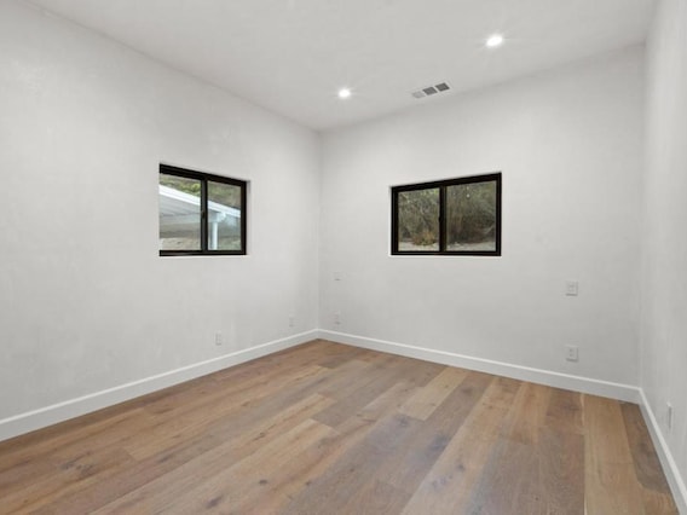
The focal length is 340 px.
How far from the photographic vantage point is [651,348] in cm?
239

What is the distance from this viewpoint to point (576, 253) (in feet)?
10.0

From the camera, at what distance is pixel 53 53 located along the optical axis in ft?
7.83

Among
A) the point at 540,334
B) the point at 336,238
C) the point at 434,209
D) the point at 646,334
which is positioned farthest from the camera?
the point at 336,238

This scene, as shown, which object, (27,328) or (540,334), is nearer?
(27,328)

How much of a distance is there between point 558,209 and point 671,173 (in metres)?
1.20

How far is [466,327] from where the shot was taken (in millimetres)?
3621

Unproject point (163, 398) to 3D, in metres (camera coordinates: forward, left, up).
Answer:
(2.83, 1.52, -1.19)

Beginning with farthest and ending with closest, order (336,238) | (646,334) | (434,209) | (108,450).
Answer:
(336,238) → (434,209) → (646,334) → (108,450)

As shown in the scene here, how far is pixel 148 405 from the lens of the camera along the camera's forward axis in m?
2.69

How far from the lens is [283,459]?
2.00 m

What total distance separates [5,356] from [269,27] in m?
2.94

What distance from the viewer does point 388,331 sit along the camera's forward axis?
165 inches

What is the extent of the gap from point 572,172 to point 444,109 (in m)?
1.45

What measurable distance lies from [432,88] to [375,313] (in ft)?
8.64

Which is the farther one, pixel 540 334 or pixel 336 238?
pixel 336 238

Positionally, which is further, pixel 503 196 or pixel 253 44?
pixel 503 196

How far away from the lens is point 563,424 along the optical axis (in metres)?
2.45

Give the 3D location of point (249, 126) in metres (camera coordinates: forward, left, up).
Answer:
(3.82, 1.06, 1.49)

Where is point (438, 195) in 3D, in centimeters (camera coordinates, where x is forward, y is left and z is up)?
(392, -109, 72)

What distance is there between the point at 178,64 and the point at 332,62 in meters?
1.40

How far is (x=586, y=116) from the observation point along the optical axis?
9.86 ft

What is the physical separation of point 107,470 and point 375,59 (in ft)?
11.6
